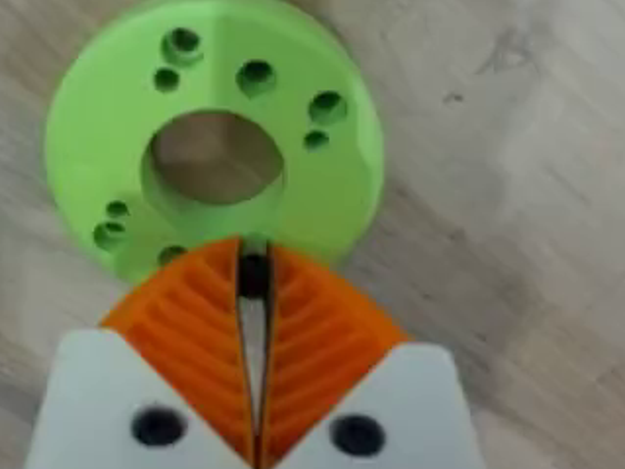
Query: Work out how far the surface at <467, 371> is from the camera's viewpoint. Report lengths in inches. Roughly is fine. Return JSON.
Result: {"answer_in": 10}
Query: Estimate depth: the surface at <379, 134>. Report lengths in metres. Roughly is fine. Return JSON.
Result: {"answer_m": 0.18}
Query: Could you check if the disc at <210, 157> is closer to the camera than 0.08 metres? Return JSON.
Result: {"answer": false}
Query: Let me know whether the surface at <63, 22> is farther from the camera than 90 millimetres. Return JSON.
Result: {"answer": true}
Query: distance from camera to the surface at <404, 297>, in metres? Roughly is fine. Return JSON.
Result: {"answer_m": 0.23}
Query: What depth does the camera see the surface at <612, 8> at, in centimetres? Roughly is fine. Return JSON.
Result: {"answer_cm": 19}
